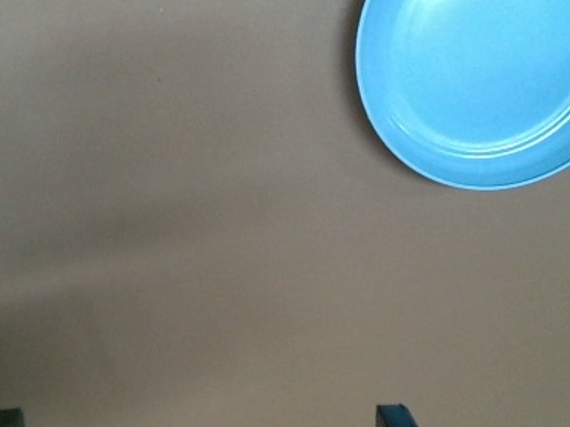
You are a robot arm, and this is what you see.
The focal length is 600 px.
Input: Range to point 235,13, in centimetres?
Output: 39.2
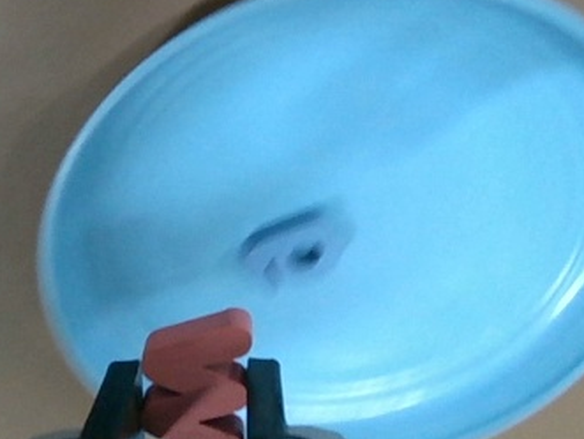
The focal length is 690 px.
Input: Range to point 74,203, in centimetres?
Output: 20.2
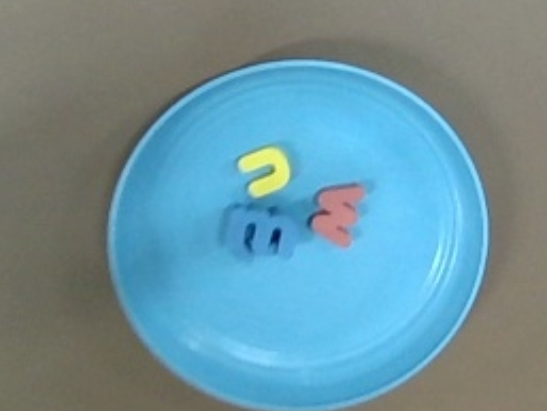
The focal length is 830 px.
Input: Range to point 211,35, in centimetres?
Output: 42.3
